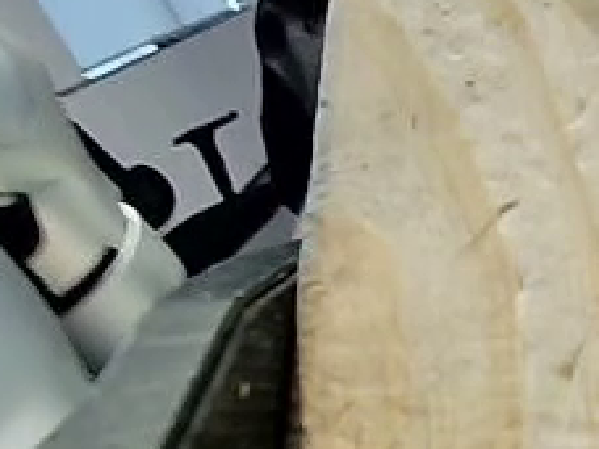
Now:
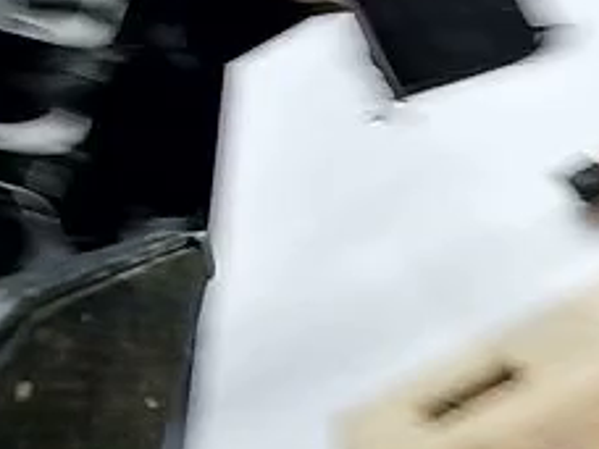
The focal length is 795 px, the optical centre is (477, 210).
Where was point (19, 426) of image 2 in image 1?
on the gripper
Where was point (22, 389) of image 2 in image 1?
on the gripper
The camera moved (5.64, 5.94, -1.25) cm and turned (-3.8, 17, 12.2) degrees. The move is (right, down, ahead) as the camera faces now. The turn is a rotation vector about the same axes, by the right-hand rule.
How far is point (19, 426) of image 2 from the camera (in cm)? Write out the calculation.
Same point in image 1: it moves with the camera, so can't triangulate
Depth ~ 6.5 cm
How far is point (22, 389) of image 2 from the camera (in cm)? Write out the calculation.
Same point in image 1: it moves with the camera, so can't triangulate
Depth ~ 6.5 cm
